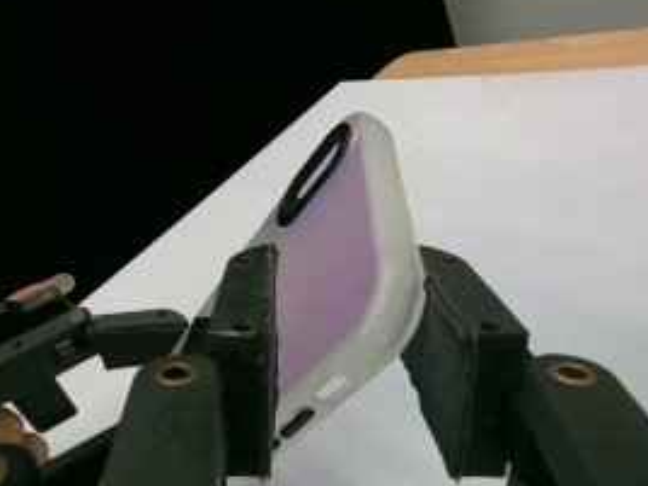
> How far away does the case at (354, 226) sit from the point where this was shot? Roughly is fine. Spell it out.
four inches
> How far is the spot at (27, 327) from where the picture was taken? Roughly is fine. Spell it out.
eight inches
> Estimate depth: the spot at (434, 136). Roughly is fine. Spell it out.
seventeen inches
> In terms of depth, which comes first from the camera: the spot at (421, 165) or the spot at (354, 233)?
the spot at (354, 233)
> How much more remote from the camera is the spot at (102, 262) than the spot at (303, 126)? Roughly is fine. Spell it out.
nineteen inches
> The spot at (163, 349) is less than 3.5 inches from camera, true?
no
